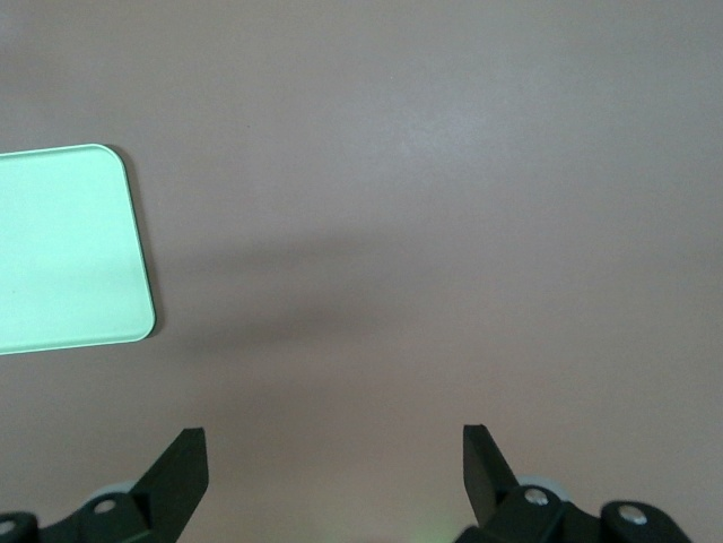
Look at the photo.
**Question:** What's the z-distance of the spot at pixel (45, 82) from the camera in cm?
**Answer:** 54.5 cm.

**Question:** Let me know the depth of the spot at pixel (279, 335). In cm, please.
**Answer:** 61.1 cm.

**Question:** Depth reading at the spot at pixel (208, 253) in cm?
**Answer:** 58.8 cm.

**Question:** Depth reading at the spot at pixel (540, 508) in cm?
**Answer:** 9.9 cm.

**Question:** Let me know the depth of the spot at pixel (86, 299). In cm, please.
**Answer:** 59.7 cm.

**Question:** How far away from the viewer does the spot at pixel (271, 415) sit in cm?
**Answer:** 63.5 cm.

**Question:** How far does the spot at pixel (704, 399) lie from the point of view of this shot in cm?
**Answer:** 62.5 cm.

